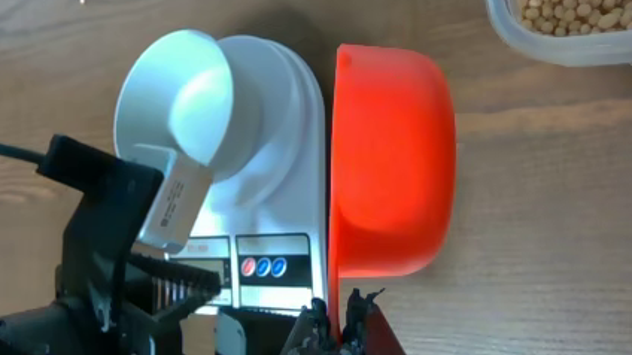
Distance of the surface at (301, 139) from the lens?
Roughly 0.350 metres.
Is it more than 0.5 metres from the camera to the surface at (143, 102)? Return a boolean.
False
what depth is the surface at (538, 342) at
It's roughly 0.279 metres from the lens.
